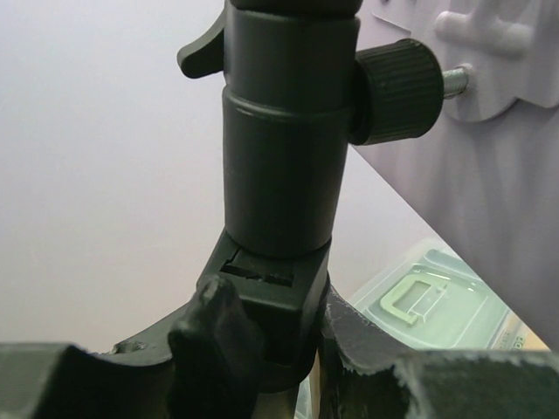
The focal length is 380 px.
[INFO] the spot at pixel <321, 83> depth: 0.081m
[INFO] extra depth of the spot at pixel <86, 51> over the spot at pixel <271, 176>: 0.423m
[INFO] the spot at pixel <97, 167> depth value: 0.571m
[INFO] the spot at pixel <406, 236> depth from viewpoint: 0.795m
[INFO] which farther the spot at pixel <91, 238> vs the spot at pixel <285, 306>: the spot at pixel <91, 238>
